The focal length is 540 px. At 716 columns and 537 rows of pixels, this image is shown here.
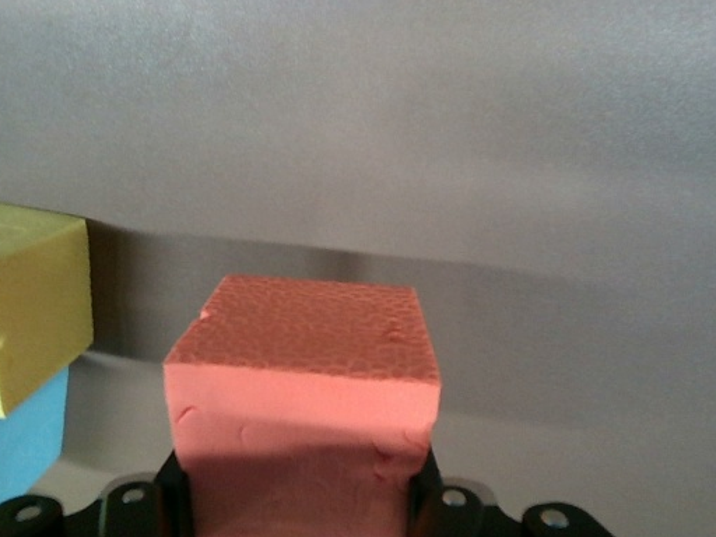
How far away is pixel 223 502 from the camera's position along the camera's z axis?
126mm

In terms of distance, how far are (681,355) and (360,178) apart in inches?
5.57

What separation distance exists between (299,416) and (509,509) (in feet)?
0.555

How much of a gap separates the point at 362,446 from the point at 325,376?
0.020 meters

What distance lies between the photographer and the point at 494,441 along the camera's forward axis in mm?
234

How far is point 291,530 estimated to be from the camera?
0.422ft

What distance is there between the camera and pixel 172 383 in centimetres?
11.5

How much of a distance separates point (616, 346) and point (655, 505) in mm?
80

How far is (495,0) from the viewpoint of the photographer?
176 millimetres

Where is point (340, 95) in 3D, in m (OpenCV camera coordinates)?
(-0.006, -0.061, 0.192)

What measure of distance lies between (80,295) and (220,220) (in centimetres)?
7.0

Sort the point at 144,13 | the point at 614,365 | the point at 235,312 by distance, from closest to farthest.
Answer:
the point at 235,312 → the point at 144,13 → the point at 614,365

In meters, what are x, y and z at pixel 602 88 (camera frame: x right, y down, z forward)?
(0.082, -0.060, 0.182)

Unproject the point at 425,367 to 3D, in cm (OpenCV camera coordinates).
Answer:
(1.5, 2.2, 12.5)

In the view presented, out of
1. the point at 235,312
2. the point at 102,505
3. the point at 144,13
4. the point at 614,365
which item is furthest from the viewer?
the point at 614,365

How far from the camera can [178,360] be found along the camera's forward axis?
115 millimetres

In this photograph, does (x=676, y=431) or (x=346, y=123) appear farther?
(x=676, y=431)

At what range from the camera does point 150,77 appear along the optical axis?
0.644 feet

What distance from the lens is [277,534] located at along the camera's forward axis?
12.9 centimetres

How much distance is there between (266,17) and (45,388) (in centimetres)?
18.0

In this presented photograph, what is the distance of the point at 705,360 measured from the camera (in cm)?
21.1

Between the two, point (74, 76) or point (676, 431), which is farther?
point (676, 431)

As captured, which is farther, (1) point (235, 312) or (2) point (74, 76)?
(2) point (74, 76)
